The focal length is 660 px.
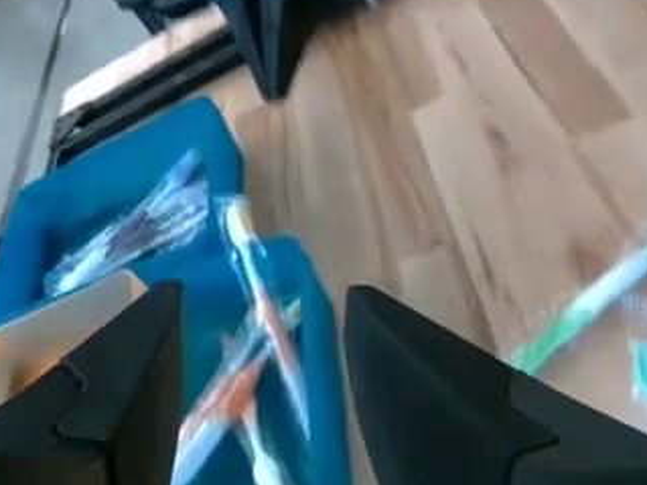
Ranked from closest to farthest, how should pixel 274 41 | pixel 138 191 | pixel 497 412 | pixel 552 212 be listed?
pixel 497 412, pixel 274 41, pixel 552 212, pixel 138 191

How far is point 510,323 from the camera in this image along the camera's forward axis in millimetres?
420

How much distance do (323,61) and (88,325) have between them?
35.1 cm

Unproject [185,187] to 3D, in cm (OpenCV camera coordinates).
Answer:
(-13.2, -5.2, 61.3)

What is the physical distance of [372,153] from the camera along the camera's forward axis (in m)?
0.562

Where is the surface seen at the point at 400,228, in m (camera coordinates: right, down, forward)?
(0.054, -0.011, 0.501)

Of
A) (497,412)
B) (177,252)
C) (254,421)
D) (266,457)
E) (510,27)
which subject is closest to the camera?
(497,412)

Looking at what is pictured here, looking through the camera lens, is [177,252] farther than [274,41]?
Yes

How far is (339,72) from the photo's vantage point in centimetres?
65.0

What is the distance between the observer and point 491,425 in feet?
0.221

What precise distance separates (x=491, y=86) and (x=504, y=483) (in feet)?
1.687

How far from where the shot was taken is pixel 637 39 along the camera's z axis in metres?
0.508

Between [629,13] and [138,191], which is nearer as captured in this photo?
[629,13]

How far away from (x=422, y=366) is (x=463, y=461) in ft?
0.038

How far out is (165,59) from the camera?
807 millimetres

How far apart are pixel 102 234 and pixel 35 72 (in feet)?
10.749

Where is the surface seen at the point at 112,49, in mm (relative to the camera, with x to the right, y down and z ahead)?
(-1061, -974, 3153)

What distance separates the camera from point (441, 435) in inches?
3.01

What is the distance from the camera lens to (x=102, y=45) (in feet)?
10.616

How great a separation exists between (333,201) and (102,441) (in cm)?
49.4

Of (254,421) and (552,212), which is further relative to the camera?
(552,212)

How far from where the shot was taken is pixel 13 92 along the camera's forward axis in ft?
11.304

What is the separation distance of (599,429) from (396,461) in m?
0.029
